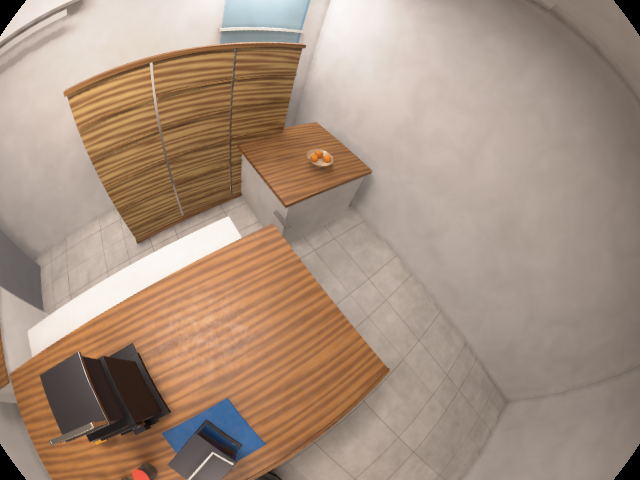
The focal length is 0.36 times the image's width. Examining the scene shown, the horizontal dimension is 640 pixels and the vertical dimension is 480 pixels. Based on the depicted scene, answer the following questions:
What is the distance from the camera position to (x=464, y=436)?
1.589 m

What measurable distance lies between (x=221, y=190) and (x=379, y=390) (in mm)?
2584

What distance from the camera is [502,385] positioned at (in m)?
1.931

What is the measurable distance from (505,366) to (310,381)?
2635mm

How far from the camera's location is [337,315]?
1220 millimetres

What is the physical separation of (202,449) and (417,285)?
2.611 meters

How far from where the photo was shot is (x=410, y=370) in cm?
196.5

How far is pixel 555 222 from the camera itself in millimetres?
1103

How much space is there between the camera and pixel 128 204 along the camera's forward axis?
1492 mm

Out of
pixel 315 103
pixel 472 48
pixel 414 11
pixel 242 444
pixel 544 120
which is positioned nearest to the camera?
pixel 242 444

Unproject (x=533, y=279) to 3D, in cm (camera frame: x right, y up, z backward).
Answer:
(192.0, -35.5, -139.7)

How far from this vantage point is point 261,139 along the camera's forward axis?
2038mm

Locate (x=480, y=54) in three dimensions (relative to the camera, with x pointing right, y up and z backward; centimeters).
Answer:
(120.5, 139.3, -100.1)

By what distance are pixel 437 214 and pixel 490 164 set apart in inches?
29.40

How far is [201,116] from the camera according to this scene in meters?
1.411

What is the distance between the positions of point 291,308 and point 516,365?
9.189 feet

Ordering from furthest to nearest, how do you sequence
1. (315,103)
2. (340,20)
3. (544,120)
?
(315,103)
(340,20)
(544,120)

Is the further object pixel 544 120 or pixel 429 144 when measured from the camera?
pixel 429 144

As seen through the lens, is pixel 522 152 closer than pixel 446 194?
Yes

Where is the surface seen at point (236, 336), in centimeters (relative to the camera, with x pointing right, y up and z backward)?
(-41.6, -48.0, -101.7)

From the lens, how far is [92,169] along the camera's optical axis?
141.7 cm

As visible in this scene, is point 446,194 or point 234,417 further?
point 446,194

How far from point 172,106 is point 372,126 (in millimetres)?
1871
